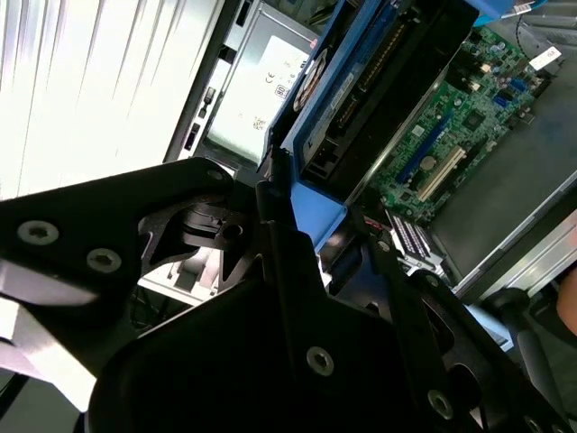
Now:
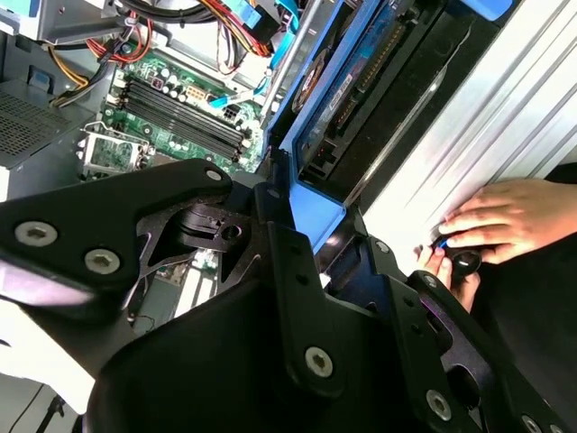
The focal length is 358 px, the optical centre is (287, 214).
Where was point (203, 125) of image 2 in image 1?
hidden
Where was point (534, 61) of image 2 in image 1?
out of view
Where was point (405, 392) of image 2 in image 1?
on the gripper
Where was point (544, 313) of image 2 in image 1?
out of view
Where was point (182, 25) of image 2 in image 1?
out of view
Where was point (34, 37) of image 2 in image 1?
out of view
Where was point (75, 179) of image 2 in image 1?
hidden
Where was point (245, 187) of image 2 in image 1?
on the gripper
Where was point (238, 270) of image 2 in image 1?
on the gripper
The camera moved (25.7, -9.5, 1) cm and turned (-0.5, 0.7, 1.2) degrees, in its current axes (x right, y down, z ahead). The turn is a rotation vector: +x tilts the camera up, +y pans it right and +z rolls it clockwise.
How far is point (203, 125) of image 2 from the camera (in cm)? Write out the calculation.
Same point in image 1: hidden, so can't triangulate
Depth ≈ 39.0 cm
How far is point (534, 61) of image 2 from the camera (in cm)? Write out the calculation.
Same point in image 1: out of view, so can't triangulate
Depth ≈ 38.0 cm
